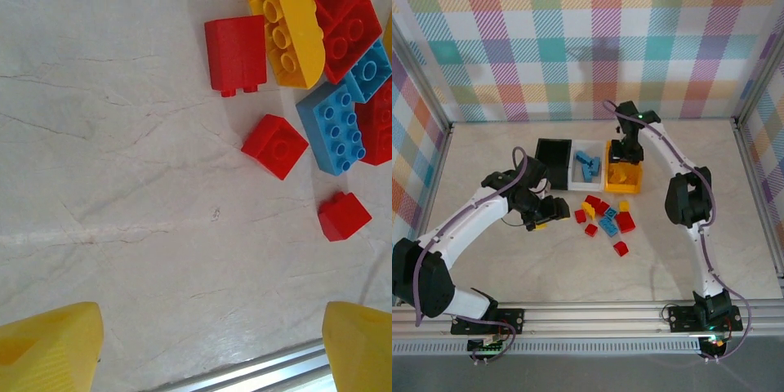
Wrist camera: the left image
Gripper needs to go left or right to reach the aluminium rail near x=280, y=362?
right
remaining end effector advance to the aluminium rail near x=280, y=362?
about 6.5 inches
